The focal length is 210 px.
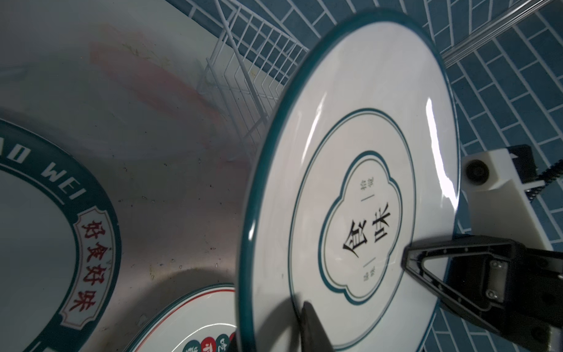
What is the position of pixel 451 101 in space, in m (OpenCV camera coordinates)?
(0.135, -0.055, 0.173)

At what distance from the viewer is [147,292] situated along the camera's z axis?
0.185m

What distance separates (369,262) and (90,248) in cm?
20.3

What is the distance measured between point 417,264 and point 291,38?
19.84 inches

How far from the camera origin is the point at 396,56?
0.119m

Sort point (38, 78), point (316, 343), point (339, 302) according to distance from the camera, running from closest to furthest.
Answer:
point (316, 343) < point (339, 302) < point (38, 78)

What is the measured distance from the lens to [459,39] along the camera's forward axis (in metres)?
0.654

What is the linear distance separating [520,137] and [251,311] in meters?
0.815

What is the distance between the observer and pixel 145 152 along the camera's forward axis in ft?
0.783

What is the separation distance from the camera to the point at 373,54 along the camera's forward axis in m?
0.103

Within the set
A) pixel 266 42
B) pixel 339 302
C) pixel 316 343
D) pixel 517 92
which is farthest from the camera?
pixel 517 92

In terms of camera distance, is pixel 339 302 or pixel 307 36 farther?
pixel 307 36

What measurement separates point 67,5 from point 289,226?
353mm

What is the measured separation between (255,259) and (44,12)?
1.109 feet

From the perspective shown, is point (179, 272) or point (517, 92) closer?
point (179, 272)

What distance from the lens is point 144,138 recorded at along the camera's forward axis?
0.797 feet

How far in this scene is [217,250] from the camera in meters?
0.255

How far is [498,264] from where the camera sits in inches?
5.95

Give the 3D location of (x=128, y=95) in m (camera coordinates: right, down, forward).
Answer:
(-0.184, -0.089, 0.251)

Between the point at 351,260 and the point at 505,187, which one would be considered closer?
the point at 351,260

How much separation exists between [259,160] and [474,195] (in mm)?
218

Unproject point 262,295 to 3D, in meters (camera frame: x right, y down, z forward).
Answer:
(-0.007, 0.038, 0.068)

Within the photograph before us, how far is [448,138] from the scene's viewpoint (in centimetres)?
18.0
